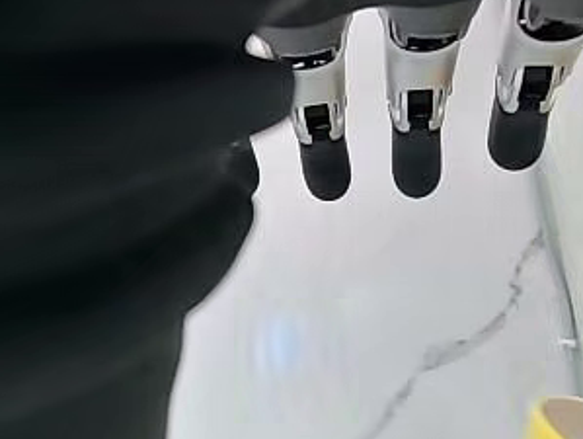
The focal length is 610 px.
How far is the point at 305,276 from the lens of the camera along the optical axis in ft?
1.732

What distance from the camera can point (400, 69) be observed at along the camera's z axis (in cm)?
14.7

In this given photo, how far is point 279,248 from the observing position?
52.9 cm

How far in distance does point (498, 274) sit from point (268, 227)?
0.639 ft

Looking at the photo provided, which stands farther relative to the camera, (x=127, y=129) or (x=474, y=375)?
(x=474, y=375)

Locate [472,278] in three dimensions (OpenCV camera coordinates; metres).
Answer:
(0.150, 0.048, 0.502)

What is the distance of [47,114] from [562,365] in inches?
20.40

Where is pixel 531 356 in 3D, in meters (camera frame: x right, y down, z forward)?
(0.196, 0.111, 0.500)

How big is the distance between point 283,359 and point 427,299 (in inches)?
5.29

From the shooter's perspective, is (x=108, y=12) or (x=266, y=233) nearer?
(x=108, y=12)

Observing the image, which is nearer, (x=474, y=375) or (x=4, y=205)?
(x=4, y=205)

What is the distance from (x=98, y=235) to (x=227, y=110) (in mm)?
19

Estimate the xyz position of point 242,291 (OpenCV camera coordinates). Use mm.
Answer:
(-41, 62, 539)

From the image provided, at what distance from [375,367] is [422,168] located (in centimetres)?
37.5

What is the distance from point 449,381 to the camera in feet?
1.691

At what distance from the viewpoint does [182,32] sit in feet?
0.199

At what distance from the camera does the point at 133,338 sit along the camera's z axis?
0.070 m

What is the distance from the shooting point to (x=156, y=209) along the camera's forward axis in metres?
0.069

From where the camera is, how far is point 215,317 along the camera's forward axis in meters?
0.545

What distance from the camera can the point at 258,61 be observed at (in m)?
0.072

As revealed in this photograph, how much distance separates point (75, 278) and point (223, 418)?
0.517 metres
